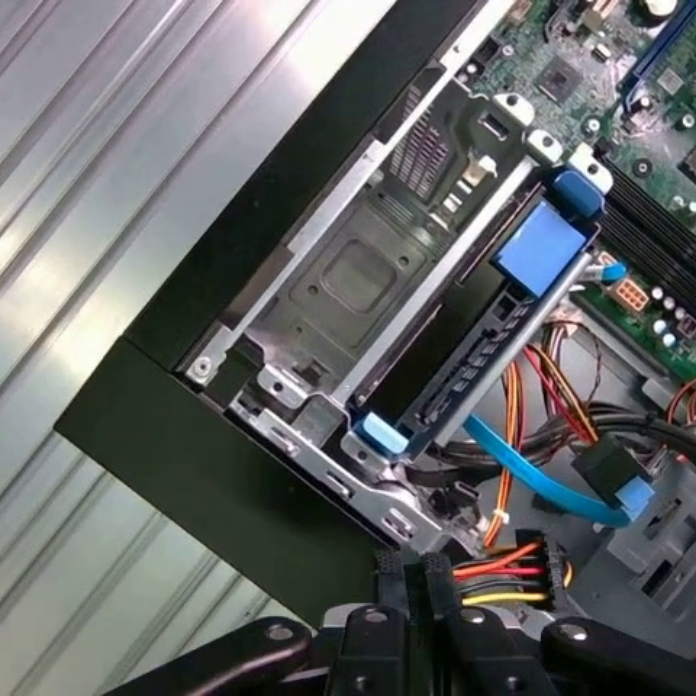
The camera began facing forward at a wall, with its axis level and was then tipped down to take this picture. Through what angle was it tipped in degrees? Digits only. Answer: 89
